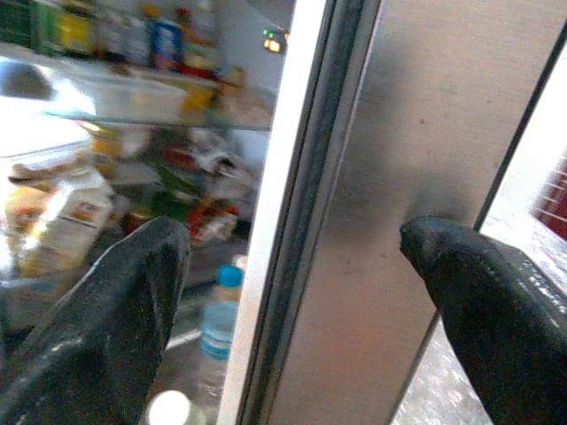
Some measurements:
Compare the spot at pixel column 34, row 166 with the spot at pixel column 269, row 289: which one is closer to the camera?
the spot at pixel column 269, row 289
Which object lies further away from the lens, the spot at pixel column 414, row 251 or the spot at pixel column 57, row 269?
the spot at pixel column 57, row 269
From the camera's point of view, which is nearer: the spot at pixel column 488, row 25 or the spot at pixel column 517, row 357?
the spot at pixel column 517, row 357
